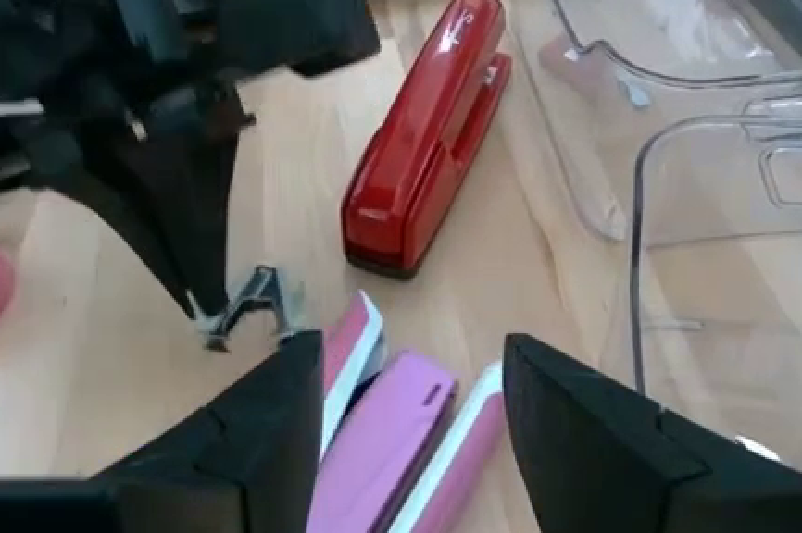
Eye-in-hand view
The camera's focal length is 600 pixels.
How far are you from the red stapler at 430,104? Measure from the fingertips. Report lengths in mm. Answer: approx. 208 mm
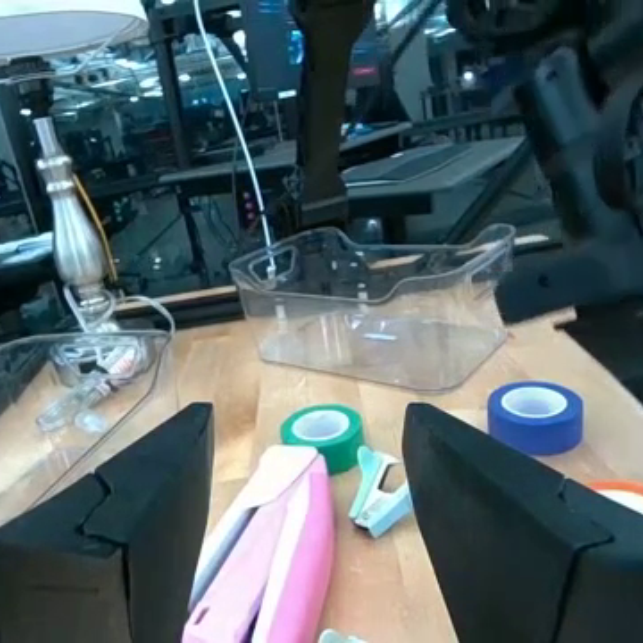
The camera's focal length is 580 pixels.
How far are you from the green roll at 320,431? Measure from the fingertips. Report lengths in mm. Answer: approx. 325 mm
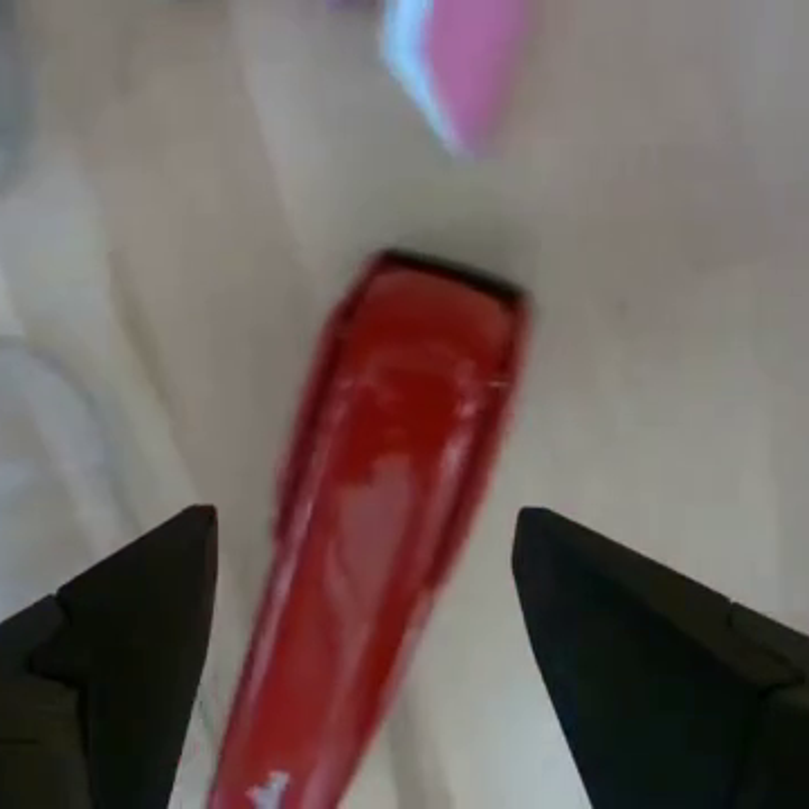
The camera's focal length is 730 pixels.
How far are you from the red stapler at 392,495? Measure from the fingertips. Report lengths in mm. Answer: approx. 31 mm
